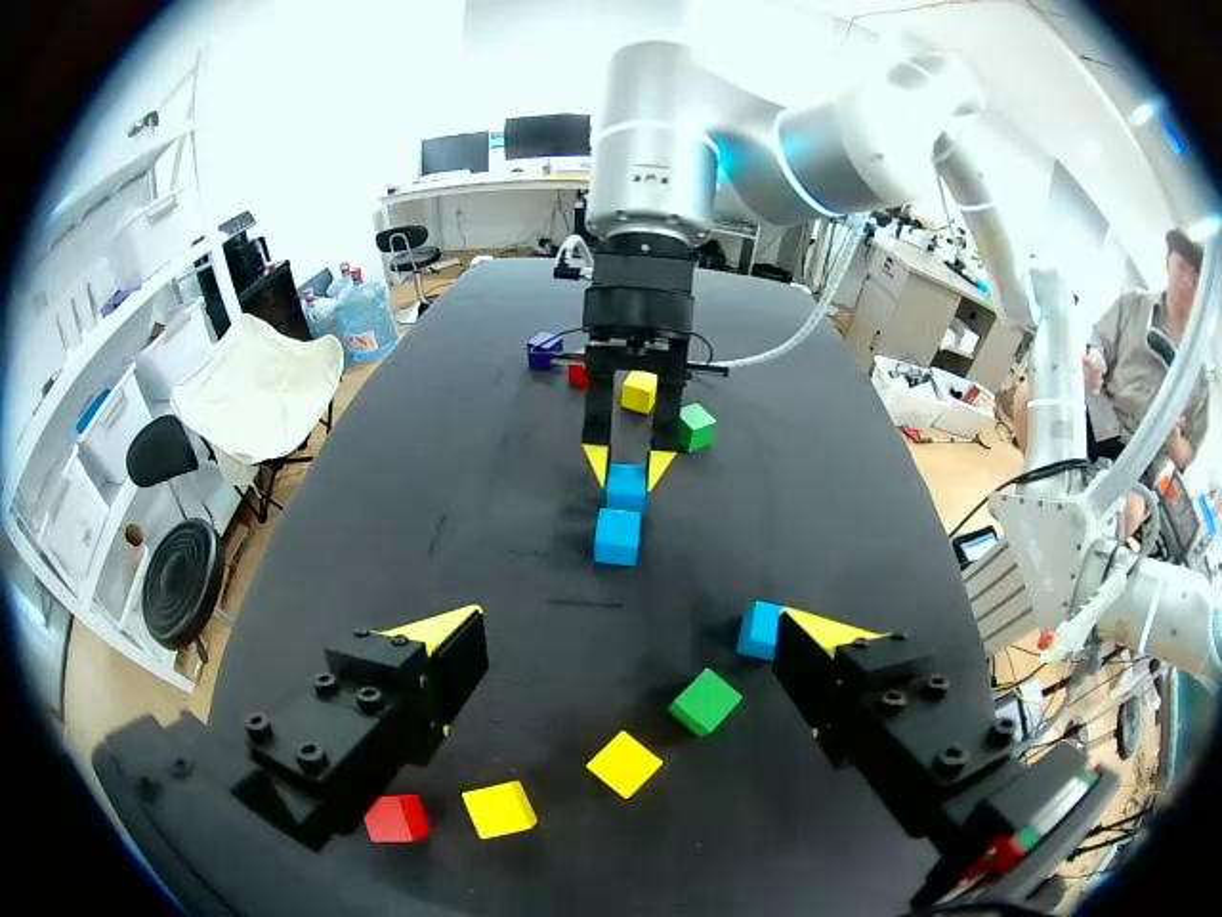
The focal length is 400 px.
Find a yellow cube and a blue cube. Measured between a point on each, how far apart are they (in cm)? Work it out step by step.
Yellow cube: at (625, 763), depth ≈ 17.8 cm
Blue cube: at (617, 533), depth ≈ 28.1 cm
Difference across the image ≈ 11.6 cm
Depth difference = 28.1 − 17.8 = 10.3 cm
Distance = √(difference across the image² + depth difference²) = √(11.6² + 10.3²) = 15.5 cm
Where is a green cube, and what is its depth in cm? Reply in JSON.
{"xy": [711, 698], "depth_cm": 20.6}
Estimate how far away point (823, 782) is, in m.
0.185
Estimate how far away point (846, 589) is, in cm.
28.9
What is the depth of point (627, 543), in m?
0.277
